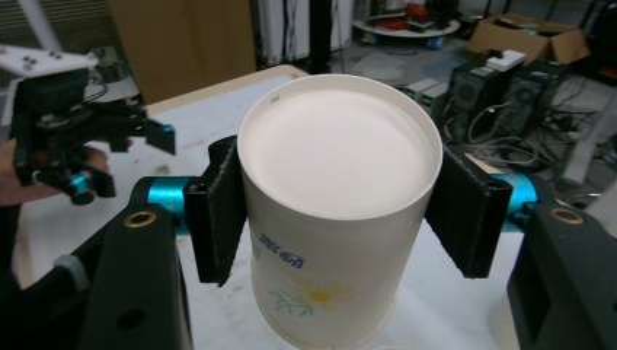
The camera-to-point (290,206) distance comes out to 3.0 in.
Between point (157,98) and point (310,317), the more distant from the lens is point (157,98).
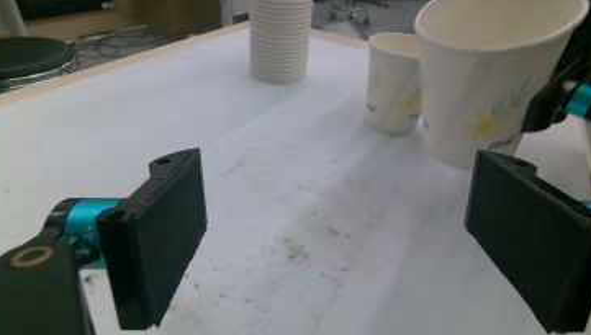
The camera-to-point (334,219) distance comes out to 9.7 in.
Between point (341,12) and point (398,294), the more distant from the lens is point (341,12).
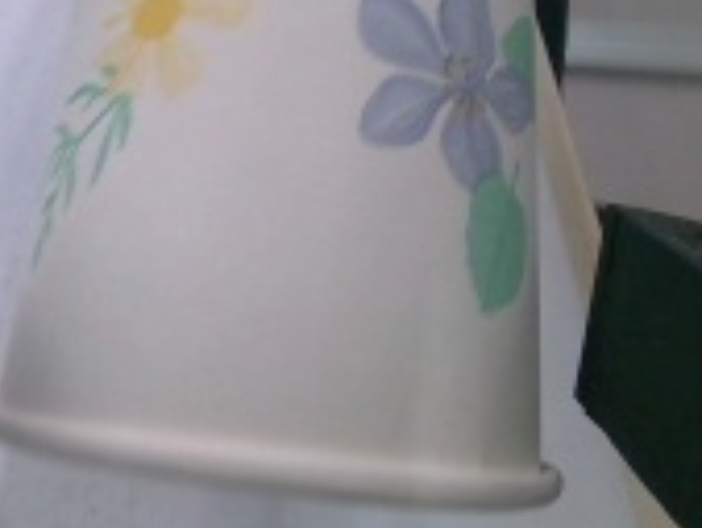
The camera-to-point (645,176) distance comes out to 40.5 in.
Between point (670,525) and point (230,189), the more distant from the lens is point (670,525).
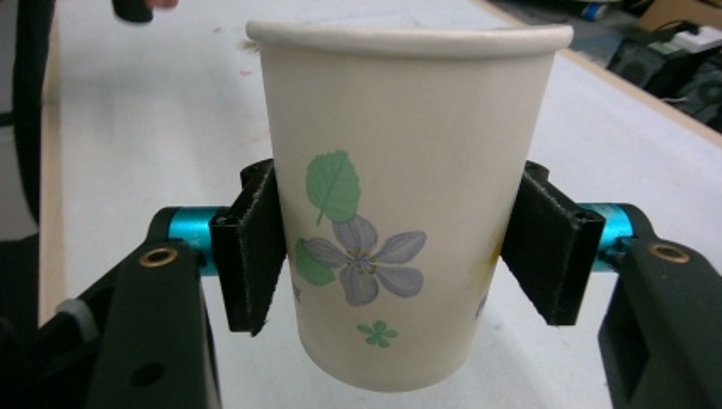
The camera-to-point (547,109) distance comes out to 13.8 in.
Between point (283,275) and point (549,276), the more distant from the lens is point (283,275).
